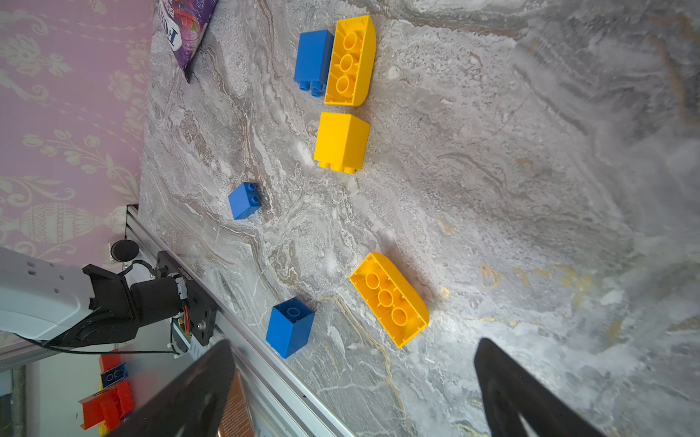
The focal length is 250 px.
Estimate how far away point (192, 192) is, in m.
0.405
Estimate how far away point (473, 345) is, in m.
0.181
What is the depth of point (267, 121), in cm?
29.8
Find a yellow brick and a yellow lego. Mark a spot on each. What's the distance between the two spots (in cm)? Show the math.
Yellow brick: at (343, 131), depth ~ 19.9 cm
Yellow lego: at (397, 305), depth ~ 19.1 cm
Gap in the image plane ~ 13.5 cm
Depth gap = 19.9 - 19.1 = 0.8 cm
Total distance = sqrt(gap in the image plane**2 + depth gap**2) = sqrt(13.5**2 + 0.8**2) = 13.5 cm
